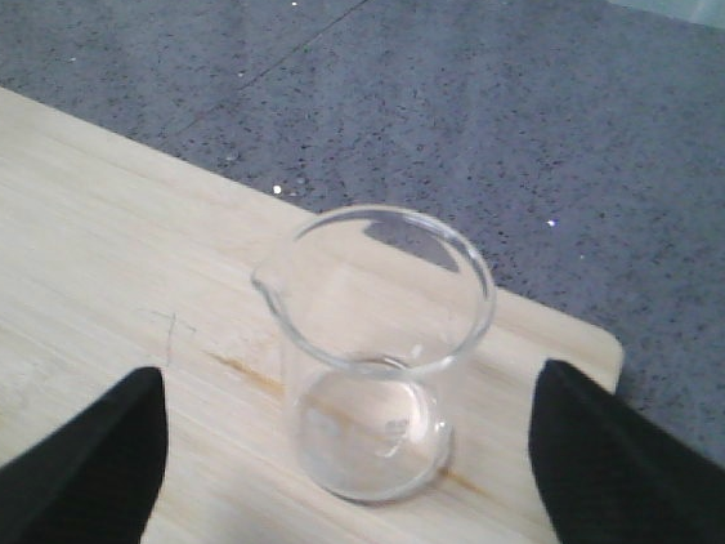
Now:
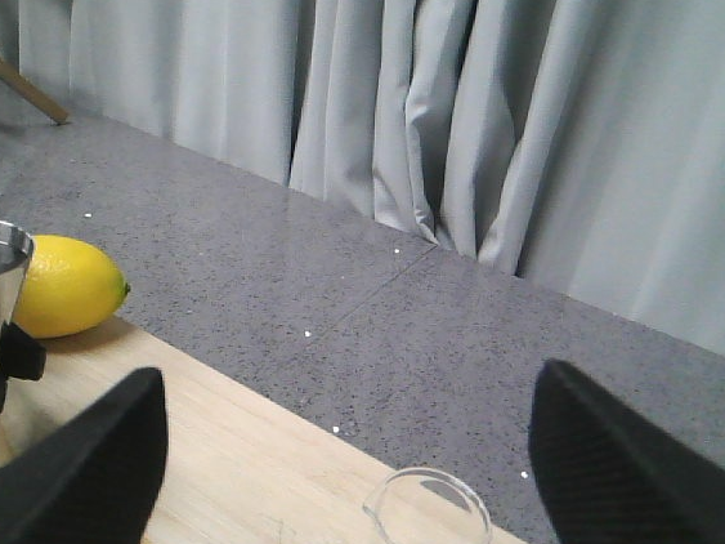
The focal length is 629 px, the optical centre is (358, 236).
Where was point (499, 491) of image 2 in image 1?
[514, 247]
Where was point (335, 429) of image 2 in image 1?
[276, 190]
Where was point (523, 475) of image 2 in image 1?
[550, 223]
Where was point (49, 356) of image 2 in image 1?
out of view
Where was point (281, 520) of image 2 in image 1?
[174, 314]
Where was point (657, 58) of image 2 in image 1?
out of view
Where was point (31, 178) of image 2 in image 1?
out of view
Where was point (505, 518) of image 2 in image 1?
[524, 282]
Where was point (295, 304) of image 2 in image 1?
[225, 41]
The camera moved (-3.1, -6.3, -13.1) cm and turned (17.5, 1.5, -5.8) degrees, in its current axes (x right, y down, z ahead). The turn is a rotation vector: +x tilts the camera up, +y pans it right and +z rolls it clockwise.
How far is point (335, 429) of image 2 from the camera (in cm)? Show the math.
Match in image 1: (276, 190)
Lens distortion: small
With the camera's turn undone = (276, 190) rotated by (-17.5, -1.5, 5.8) degrees = (252, 375)
Disparity in x = 252 − 335 = -83 px
Pixels from centre = 252 − 358 = -106 px
Depth = (focal length × move right − pixels from centre × move ahead) ÷ disparity = (629 × (-3.1) − (-106) × (-13.1)) ÷ (-83) = (-1949.9 − 1388.6) ÷ (-83) = -3338.5 ÷ (-83) = 40.2 cm
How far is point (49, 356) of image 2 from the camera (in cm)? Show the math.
Match in image 1: out of view, so can't triangulate
Depth ≈ 39.5 cm
